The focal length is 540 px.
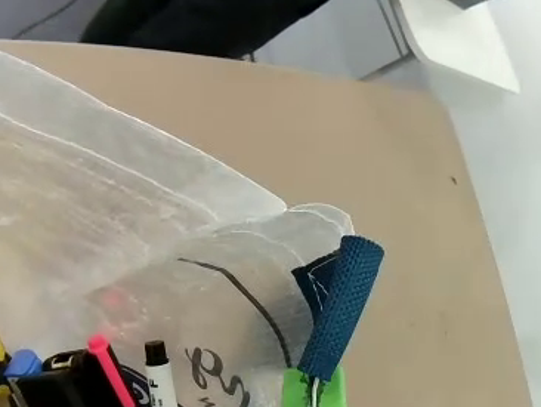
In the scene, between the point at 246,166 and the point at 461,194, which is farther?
the point at 461,194

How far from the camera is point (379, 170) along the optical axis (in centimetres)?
63.9

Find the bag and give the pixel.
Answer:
[49, 176]

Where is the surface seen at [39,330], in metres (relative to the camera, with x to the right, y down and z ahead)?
(-0.125, 0.064, 0.262)

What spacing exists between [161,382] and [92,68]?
28.4cm

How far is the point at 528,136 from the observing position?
1.318m

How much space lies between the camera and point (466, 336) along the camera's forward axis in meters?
0.667

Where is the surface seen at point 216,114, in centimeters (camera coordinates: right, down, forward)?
(-4.9, -7.9, 47.6)

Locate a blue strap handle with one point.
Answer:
[340, 284]

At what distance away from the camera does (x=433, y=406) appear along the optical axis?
566 millimetres

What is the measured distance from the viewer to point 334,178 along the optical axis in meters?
0.569

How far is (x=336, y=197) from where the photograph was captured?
0.561m

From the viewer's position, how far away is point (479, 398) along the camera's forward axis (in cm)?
64.4

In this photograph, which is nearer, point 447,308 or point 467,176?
point 447,308

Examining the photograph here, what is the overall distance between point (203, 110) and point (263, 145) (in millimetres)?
72

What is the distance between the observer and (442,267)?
0.679m

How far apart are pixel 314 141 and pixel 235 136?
0.113m

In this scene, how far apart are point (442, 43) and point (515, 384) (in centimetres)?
64.7

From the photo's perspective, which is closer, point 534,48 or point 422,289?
point 422,289
